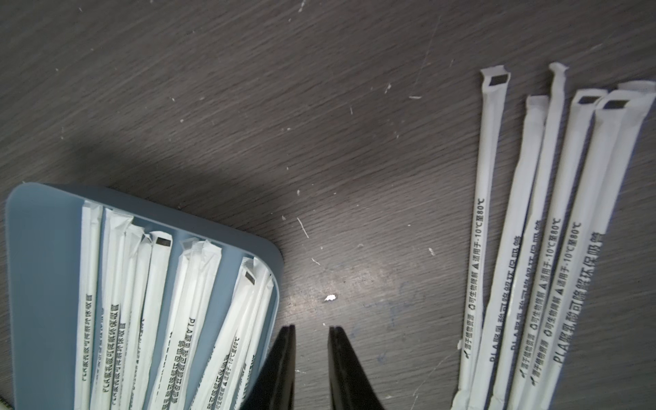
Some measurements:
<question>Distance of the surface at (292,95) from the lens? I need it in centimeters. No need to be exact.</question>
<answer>Approx. 15 cm.</answer>
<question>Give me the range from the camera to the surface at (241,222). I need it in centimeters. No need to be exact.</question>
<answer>Approx. 18 cm.</answer>
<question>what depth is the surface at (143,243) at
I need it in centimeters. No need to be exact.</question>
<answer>Approx. 18 cm.</answer>
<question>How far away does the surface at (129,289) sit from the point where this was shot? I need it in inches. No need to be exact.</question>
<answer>Approx. 7 in.</answer>
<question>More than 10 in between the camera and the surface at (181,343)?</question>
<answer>Nope.</answer>
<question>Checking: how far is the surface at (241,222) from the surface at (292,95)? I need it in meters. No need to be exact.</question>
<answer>Approx. 0.09 m.</answer>
